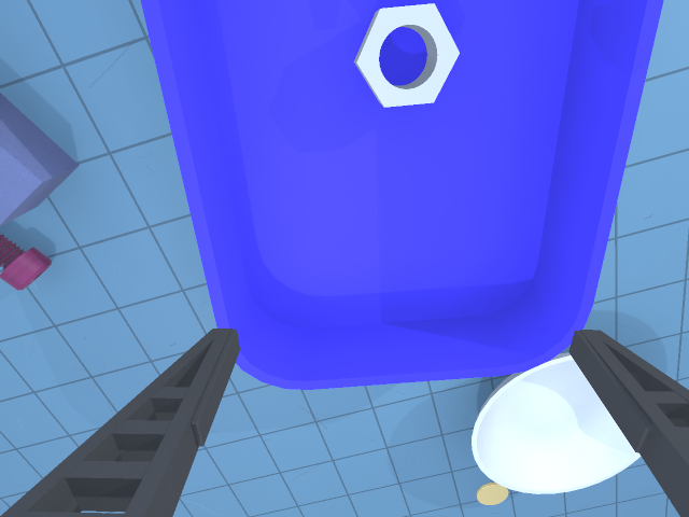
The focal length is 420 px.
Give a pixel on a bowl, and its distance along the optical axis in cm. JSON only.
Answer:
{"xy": [548, 432], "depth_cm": 26.1}

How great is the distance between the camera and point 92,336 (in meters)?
0.222

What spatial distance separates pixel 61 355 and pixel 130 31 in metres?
0.168

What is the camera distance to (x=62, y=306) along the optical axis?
0.214 m

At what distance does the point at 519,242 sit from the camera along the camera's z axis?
20.4cm

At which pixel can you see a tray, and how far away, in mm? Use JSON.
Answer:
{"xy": [402, 194], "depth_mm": 191}

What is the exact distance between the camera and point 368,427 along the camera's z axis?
0.259m

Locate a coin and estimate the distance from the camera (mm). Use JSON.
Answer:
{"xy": [491, 493], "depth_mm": 288}

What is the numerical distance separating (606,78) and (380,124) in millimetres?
82

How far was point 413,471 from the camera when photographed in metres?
0.278

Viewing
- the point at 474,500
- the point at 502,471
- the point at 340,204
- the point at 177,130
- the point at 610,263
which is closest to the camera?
the point at 177,130

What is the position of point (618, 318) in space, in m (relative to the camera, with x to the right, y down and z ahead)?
(0.148, 0.032, 0.230)

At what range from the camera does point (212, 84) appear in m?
0.169

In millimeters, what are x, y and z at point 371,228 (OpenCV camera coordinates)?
(13, -14, 198)

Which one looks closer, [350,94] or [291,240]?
[350,94]

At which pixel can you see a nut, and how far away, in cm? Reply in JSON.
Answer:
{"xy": [435, 49], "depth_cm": 15.3}

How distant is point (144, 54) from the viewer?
0.166 m

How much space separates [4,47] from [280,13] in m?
0.107

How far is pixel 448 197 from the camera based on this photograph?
7.60 inches

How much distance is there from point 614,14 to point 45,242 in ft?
0.813

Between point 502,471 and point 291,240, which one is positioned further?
point 502,471
